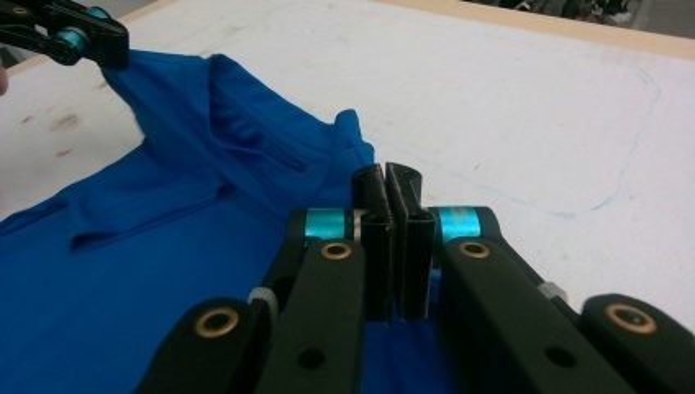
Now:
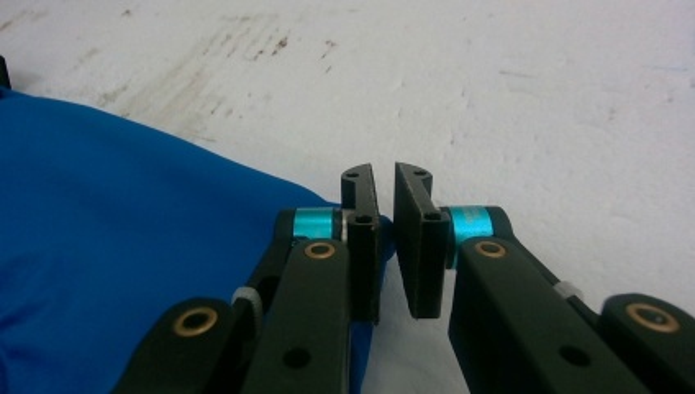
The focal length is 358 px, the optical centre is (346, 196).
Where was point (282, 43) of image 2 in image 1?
hidden
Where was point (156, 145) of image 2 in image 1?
hidden
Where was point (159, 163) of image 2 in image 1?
hidden
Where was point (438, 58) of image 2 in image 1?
hidden
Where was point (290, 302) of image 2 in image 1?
on the gripper
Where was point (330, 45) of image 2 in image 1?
hidden
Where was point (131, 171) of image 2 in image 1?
hidden
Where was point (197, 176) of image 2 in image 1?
hidden
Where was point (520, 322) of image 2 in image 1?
on the gripper
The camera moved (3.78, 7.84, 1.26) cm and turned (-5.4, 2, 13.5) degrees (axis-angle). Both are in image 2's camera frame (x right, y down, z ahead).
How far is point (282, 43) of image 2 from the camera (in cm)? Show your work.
Same point in image 1: hidden, so can't triangulate
Estimated depth ~ 20.9 cm
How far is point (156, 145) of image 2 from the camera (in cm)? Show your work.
Same point in image 1: hidden, so can't triangulate
Estimated depth ~ 17.6 cm
